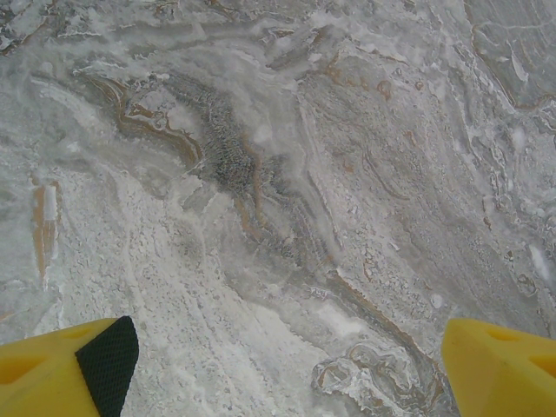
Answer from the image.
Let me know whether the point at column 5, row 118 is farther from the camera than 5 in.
Yes
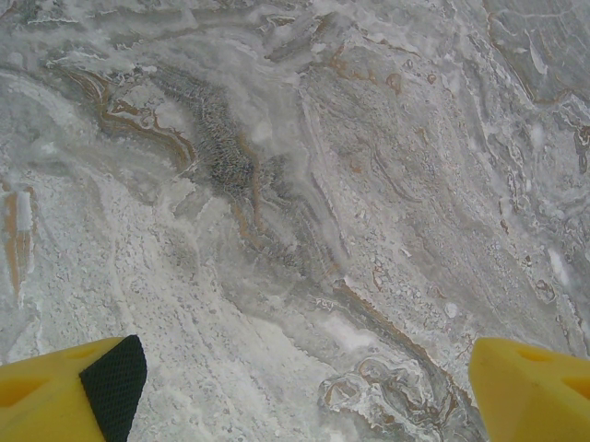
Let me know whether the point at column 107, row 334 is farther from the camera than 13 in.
No
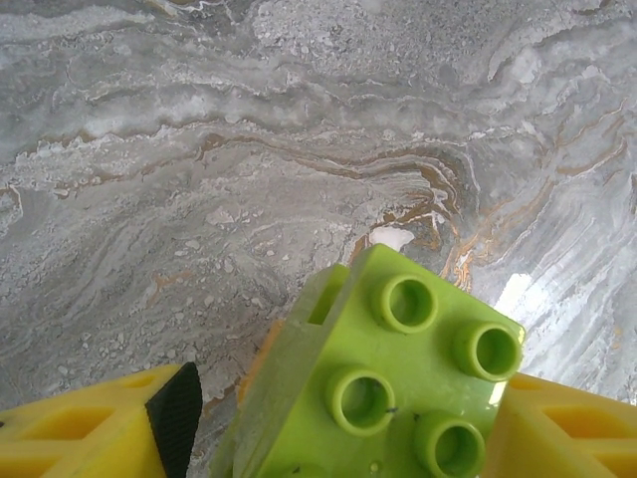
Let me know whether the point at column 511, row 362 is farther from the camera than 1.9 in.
Yes
